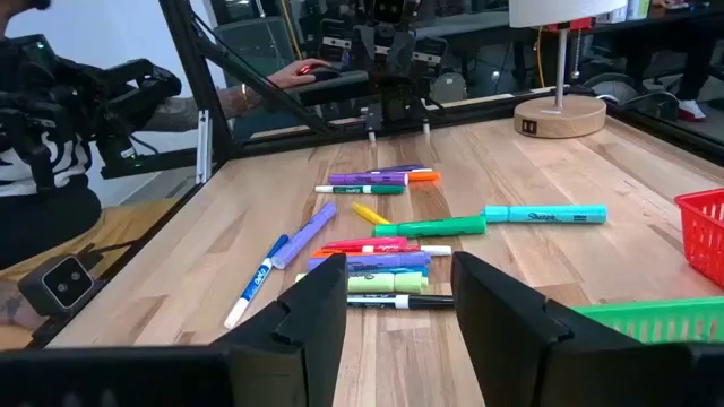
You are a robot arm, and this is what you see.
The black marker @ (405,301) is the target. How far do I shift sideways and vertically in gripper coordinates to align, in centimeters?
right: 2 centimeters and down: 12 centimeters
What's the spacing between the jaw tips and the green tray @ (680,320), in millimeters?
186 millimeters
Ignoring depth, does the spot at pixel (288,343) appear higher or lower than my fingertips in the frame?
lower
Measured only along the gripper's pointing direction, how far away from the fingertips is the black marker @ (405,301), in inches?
6 inches
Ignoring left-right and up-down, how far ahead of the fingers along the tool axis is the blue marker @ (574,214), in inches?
10 inches
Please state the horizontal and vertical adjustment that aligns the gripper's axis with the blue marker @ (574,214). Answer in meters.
right: 0.19 meters and down: 0.08 meters
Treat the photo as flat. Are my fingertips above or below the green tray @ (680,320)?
above
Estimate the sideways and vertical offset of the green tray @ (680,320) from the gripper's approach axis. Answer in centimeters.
right: 16 centimeters and down: 7 centimeters
